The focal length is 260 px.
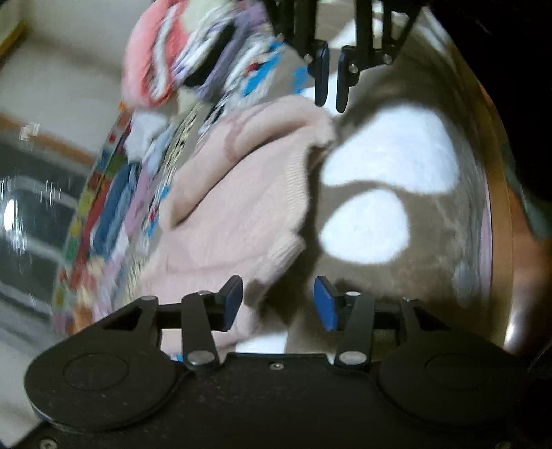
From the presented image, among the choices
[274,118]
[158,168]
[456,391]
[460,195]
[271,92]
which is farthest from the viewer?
[158,168]

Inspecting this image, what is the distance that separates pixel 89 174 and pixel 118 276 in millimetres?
888

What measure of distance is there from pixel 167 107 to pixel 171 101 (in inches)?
2.18

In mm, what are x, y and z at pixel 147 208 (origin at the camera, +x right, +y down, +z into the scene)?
(-566, -60, 1015)

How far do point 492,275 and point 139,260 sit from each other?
929 mm

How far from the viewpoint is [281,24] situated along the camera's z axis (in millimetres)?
147

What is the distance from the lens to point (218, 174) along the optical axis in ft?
1.082

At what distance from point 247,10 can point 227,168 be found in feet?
2.046

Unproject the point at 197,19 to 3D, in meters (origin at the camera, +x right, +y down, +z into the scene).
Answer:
(-0.332, -0.846, 0.781)

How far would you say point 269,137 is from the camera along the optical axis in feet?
0.931

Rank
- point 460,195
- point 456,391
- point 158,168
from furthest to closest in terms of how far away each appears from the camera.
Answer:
point 158,168 → point 460,195 → point 456,391

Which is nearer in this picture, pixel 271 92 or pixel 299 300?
pixel 299 300

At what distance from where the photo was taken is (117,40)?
1.251m

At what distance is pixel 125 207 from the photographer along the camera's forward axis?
1250mm

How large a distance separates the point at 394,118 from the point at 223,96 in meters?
0.570

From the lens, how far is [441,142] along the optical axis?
16.4 cm

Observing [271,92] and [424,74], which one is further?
[271,92]

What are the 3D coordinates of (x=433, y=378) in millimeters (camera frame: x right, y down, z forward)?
(40, 40, 48)

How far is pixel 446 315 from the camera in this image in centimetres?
13.0

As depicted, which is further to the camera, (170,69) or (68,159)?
(68,159)

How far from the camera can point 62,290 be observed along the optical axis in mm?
1277

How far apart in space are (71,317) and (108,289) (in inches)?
25.47

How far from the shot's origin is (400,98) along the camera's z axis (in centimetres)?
18.6
